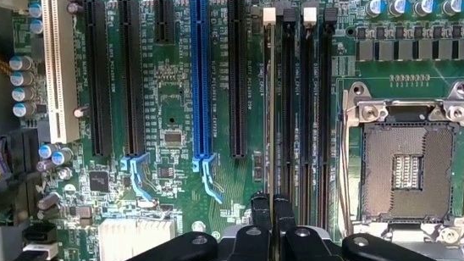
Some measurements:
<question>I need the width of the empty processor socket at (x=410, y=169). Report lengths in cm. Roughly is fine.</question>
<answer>5</answer>
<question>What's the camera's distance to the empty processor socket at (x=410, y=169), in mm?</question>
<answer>188</answer>
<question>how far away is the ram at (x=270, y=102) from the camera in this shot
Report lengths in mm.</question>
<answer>185</answer>
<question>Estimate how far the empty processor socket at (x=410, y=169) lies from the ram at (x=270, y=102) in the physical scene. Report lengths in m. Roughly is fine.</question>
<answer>0.09</answer>
